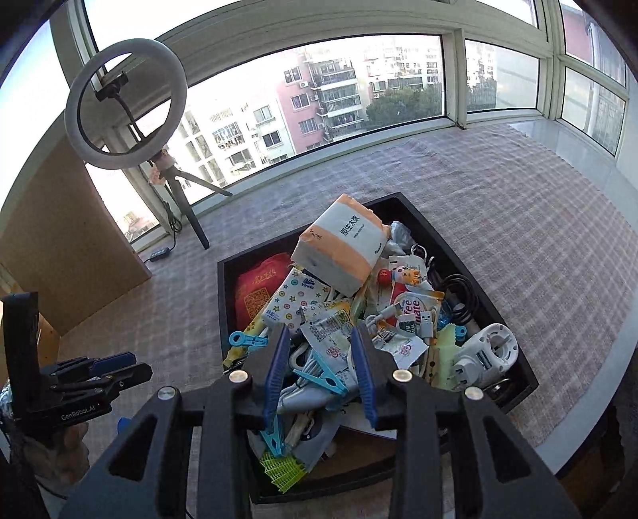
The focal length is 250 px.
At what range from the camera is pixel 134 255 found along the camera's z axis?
16.92 inches

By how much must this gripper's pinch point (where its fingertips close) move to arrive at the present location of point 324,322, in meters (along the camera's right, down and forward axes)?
(0.003, 0.020, 0.110)

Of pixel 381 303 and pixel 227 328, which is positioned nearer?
pixel 381 303

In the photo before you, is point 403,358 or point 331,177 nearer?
point 403,358

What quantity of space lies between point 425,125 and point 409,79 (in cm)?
14.7

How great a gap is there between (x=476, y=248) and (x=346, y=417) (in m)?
0.304

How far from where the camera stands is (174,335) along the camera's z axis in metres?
0.357

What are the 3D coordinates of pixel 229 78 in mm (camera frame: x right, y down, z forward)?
(-193, -398, 384)

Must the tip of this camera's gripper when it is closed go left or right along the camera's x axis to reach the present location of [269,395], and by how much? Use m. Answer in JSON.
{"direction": "left", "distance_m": 0.017}

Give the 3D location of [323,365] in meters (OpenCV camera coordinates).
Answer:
(0.003, 0.087, 0.203)

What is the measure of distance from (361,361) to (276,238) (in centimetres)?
30.1

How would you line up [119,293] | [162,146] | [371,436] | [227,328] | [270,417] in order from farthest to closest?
[119,293]
[162,146]
[227,328]
[371,436]
[270,417]

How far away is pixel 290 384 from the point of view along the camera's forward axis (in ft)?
0.757

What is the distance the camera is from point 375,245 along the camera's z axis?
0.276 meters

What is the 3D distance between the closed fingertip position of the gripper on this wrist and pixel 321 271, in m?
0.145

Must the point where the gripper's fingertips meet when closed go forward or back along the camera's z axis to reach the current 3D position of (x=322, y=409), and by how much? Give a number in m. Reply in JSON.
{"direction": "forward", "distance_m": 0.072}

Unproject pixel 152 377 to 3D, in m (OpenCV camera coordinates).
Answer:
(-0.284, 0.189, 0.312)

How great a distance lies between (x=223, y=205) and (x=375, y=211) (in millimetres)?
383

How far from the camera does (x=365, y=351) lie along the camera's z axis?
93 mm

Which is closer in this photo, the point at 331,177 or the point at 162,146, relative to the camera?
the point at 162,146

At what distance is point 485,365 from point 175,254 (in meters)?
0.588

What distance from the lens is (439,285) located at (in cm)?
27.4

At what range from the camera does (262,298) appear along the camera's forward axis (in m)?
0.308

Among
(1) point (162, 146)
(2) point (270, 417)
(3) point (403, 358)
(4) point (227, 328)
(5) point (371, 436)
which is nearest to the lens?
(2) point (270, 417)

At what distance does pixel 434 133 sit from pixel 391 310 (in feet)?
1.974

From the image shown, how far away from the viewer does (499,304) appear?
0.264 metres

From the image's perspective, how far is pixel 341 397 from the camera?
0.623 feet
